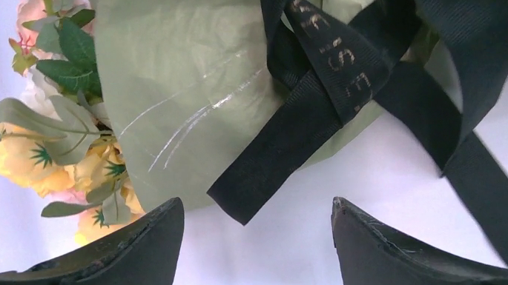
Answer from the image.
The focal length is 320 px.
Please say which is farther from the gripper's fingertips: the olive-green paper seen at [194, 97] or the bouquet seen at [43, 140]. the bouquet
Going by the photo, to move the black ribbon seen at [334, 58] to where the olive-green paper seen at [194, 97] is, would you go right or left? left
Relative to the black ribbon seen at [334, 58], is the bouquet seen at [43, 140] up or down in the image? down
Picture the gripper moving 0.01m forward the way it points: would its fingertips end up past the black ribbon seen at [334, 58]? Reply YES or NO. NO
